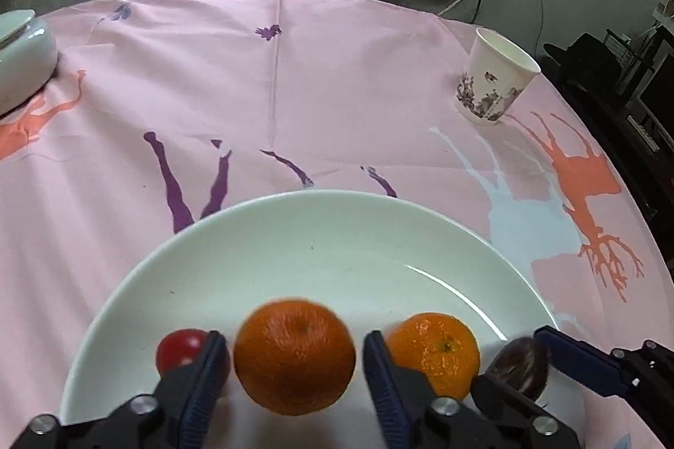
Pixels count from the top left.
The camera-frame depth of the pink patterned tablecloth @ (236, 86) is 283 millimeters.
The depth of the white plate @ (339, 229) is 185 millimeters.
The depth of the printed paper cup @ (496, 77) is 251 millimeters.
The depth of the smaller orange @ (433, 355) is 133 millimeters.
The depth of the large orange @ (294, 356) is 104 millimeters.
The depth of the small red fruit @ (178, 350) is 133 millimeters.
